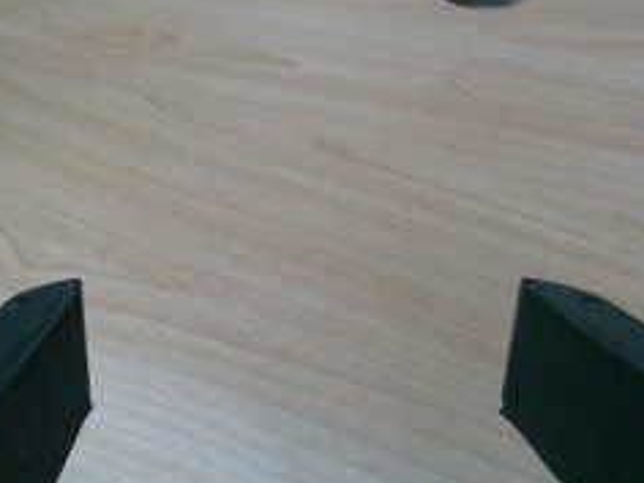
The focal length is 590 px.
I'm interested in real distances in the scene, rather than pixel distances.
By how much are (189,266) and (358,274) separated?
0.060m

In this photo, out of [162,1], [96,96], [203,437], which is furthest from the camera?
[162,1]

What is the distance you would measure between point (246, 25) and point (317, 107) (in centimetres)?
8.8

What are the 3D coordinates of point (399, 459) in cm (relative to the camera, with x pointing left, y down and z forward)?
(-2.1, 6.0, 16.2)

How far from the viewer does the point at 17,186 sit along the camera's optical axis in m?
0.243

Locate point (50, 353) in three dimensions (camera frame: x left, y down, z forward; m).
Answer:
(0.039, 0.016, 0.080)

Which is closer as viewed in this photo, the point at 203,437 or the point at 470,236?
the point at 203,437

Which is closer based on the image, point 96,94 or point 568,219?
point 568,219

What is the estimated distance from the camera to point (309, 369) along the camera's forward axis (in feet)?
0.592

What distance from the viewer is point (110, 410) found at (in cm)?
17.2

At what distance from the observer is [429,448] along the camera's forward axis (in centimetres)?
16.4

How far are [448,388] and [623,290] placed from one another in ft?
0.220

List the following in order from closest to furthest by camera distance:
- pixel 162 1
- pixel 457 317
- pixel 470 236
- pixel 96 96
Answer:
pixel 457 317 < pixel 470 236 < pixel 96 96 < pixel 162 1

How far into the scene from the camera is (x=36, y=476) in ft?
0.242

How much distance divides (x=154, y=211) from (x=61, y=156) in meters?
0.062

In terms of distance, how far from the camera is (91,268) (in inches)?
8.30

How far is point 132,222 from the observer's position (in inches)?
8.91

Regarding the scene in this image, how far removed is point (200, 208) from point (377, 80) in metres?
0.108

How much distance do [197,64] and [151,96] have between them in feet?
0.108

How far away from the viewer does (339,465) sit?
6.31 inches

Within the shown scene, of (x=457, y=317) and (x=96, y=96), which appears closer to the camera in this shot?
(x=457, y=317)

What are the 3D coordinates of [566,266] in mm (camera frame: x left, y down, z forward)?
(-79, 9, 205)

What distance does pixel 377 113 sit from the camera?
26.5 centimetres
